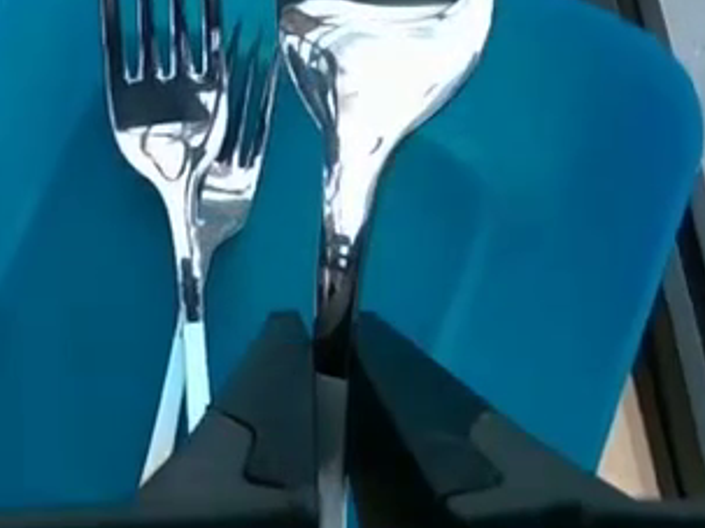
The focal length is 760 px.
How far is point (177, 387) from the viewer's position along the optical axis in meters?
0.169

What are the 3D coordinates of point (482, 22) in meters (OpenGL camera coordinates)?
(0.016, 0.030, -0.095)

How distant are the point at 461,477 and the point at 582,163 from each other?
0.119 metres

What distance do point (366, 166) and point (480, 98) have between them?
0.345ft

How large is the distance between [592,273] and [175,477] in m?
0.115

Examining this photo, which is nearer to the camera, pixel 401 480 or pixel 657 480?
pixel 401 480

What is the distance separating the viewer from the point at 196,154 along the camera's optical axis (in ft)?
0.505

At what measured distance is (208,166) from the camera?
0.512 feet

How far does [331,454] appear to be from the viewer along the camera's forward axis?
0.093m

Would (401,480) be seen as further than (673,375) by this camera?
No

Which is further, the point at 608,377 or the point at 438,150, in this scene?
the point at 438,150

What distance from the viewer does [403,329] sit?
193mm

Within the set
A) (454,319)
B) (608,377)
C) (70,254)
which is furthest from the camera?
(454,319)

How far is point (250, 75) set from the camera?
16.1 centimetres

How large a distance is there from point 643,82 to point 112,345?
0.125m

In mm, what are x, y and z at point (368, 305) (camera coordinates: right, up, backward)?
(3, -10, -192)

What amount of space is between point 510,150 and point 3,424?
13.7 centimetres

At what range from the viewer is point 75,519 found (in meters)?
0.034

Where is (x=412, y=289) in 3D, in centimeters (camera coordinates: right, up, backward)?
(1.4, -0.6, -19.5)

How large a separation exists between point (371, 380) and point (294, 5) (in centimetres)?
4.6

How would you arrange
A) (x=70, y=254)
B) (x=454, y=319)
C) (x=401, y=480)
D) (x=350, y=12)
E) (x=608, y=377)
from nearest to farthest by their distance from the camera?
(x=401, y=480), (x=350, y=12), (x=608, y=377), (x=70, y=254), (x=454, y=319)

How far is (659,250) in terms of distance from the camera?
0.467 feet

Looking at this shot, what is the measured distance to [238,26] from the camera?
0.158 metres
